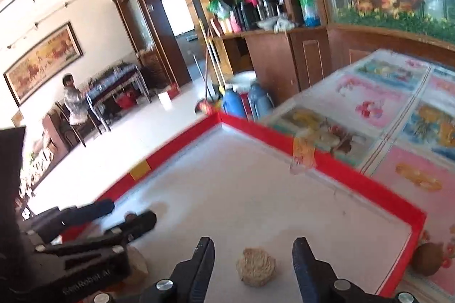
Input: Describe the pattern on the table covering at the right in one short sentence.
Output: It is printed with a grid of colourful pictures in rectangular panels.
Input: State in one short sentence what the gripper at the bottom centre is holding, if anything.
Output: It isn't holding anything; its fingers are open on either side of a rough, pale brown lump.
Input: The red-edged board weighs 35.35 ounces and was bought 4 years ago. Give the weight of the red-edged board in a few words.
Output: 35.35 ounces
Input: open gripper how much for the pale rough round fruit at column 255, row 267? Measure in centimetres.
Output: About 2.4 cm
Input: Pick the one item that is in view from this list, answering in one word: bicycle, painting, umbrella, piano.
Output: Painting
